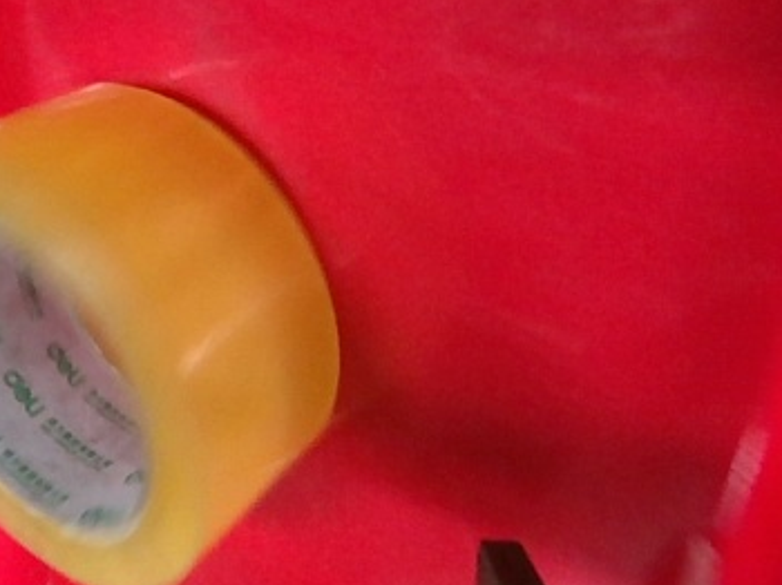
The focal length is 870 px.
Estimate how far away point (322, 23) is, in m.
0.172
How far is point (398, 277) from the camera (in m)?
0.183
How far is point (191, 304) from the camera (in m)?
0.171
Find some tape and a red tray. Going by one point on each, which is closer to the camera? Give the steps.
Tape: pixel (97, 291), depth: about 16.3 cm
Red tray: pixel (588, 7), depth: about 13.9 cm
Comparison: 13.9 < 16.3
Answer: red tray
